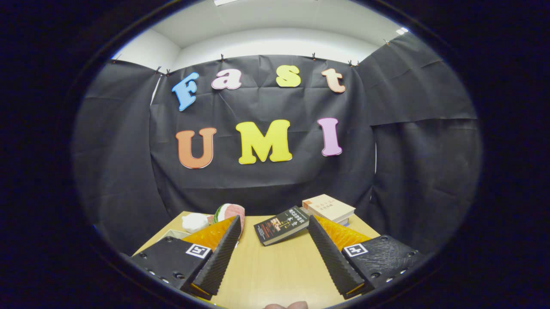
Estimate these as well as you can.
How far into the scene is pixel (221, 180), counting from the camera?
Around 852 millimetres.

How far into the scene is pixel (359, 84), counting from the camera?
Around 933 millimetres.

How far into the scene is pixel (311, 253), counting from the camera?
Around 410 millimetres.

How far into the scene is pixel (288, 128), counting from the camera?
Around 905 millimetres.

How far into the scene is pixel (292, 189), counting from the camera?
Around 901 millimetres.

How far into the scene is pixel (192, 83), counting from the camera?
Around 819 millimetres.

